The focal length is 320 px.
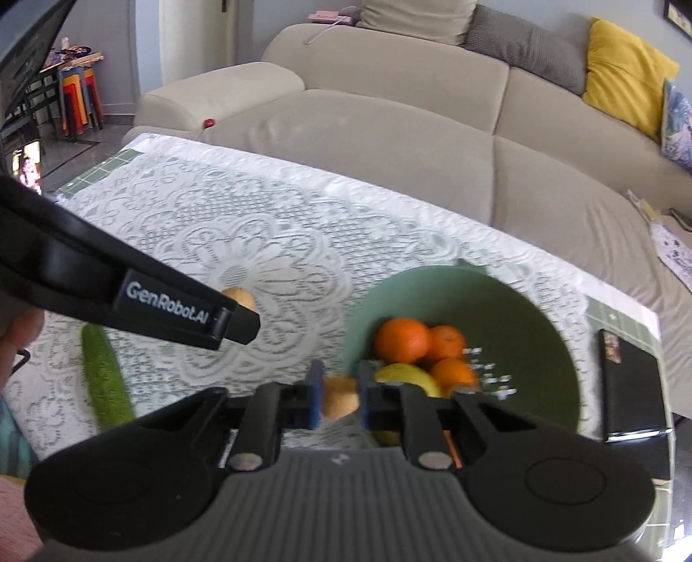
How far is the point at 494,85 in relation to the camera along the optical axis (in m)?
0.89

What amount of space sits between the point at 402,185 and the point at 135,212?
46.9 cm

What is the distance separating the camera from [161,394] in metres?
0.25

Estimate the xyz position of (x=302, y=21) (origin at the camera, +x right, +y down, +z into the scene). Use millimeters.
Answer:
(-178, -1272, 1126)

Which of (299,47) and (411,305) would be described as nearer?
(411,305)

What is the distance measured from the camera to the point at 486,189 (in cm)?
62.8

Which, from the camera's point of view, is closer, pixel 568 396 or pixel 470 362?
pixel 568 396

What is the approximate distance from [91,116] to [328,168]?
8.863ft

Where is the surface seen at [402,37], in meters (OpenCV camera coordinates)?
(0.232, -0.962, 0.937)

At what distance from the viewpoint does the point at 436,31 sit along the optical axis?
90.0 centimetres

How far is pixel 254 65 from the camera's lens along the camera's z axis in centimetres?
101.2

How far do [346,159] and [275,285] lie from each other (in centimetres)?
37.4

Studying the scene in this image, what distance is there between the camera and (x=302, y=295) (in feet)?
1.15

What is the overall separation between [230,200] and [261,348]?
0.28m

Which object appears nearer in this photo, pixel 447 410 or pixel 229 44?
pixel 447 410

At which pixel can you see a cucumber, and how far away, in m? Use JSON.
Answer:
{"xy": [106, 381], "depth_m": 0.215}

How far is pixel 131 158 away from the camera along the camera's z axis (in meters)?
0.57

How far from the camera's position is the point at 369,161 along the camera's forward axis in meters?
0.62
